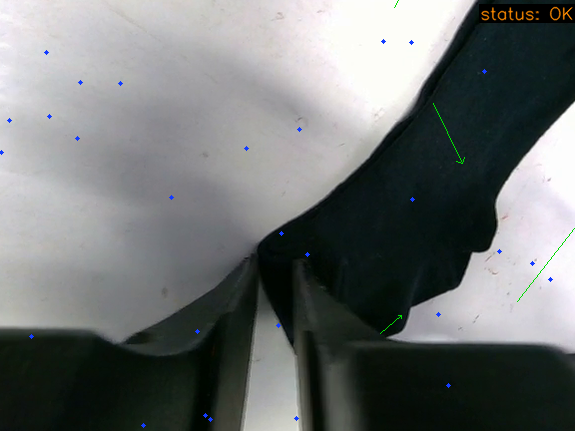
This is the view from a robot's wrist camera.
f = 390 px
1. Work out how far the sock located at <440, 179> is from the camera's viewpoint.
186 millimetres
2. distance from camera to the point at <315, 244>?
163 millimetres
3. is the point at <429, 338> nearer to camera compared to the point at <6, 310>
No
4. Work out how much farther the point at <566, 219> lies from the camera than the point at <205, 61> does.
165 millimetres
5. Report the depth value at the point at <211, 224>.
138 millimetres
